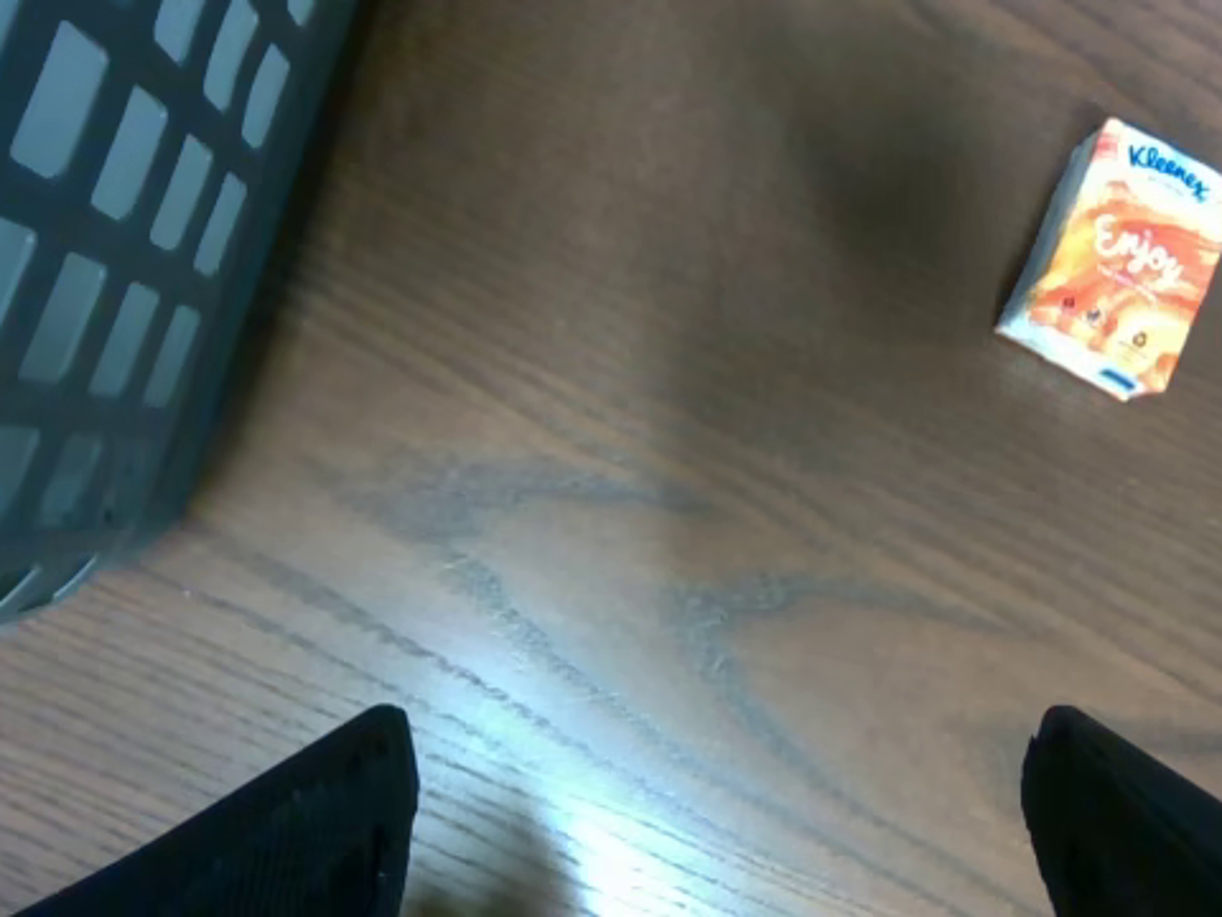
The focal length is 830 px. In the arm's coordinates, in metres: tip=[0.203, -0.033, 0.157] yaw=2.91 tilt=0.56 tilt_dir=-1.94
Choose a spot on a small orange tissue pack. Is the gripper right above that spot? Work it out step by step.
Small orange tissue pack: at (1108, 294)
Spot straight below the gripper: (667, 617)
Offset right in the picture ≈ 0.129 m
Offset up in the picture ≈ 0.099 m
Picture right, in the arm's axes = (cos(yaw), sin(yaw)) = (cos(2.91), sin(2.91)) = (-0.973, 0.230)
Picture up, in the arm's axes = (-sin(yaw), cos(yaw)) = (-0.230, -0.973)
Move = offset right · picture right + offset up · picture up = 0.129 · (-0.973, 0.230) + 0.099 · (-0.230, -0.973) = (-0.148, -0.067) m
Target = tip + move = (0.203, -0.033) + (-0.148, -0.067) = (0.055, -0.100) m
Distance to move = √((-0.148)² + (-0.067)²) = 0.162 m
Lined up (within 0.02 m)? 0.162 ≥ 0.02, so no
